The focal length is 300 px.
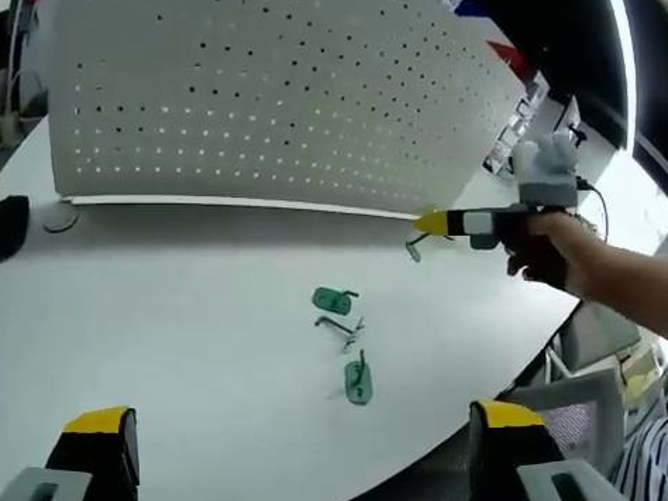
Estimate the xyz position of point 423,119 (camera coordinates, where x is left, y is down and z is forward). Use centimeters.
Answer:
(-14.3, -20.4, 42.0)

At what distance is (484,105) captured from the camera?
44.2 cm

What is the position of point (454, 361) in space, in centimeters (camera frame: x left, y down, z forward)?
(-16.2, 14.2, 35.1)

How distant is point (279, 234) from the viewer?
0.388 metres

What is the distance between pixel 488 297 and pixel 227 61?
560 millimetres

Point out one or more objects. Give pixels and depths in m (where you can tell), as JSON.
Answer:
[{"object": "mesh chair", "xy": [581, 407]}, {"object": "white table", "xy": [131, 345], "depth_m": 0.202}, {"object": "black mouse", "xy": [4, 222]}, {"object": "white perforated mounting board", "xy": [272, 61], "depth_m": 0.276}]

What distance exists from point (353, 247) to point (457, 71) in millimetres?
325

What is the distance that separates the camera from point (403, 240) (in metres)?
0.518

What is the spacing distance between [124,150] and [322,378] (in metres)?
0.329

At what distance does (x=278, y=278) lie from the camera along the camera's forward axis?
332mm

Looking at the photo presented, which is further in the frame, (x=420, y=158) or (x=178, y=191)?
(x=420, y=158)

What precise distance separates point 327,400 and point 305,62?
35.3 cm

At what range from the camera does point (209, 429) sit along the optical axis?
18.4 centimetres

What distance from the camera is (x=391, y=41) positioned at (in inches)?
12.02

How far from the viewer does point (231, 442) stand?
0.184 meters

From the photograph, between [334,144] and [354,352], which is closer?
[354,352]

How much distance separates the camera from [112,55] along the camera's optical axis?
18.5 centimetres

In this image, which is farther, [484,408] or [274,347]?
[274,347]
